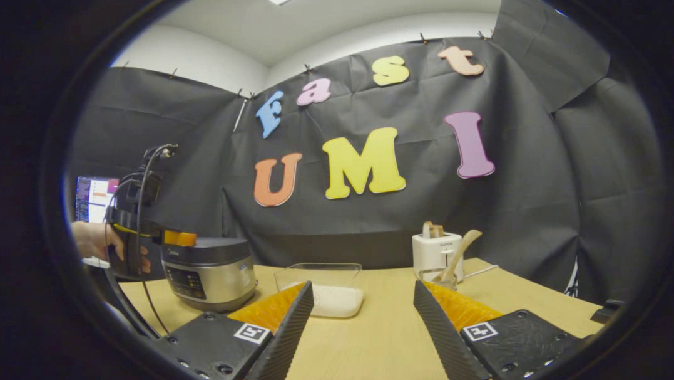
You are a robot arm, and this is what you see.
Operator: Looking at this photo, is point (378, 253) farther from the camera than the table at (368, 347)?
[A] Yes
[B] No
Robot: A
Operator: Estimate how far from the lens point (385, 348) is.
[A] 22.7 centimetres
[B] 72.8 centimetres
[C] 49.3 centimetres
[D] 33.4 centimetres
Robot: A
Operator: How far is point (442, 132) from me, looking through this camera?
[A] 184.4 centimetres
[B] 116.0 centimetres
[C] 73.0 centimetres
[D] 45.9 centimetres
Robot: C
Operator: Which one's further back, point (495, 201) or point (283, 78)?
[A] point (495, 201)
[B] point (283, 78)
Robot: B
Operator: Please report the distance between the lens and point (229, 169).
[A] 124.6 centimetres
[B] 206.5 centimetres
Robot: A
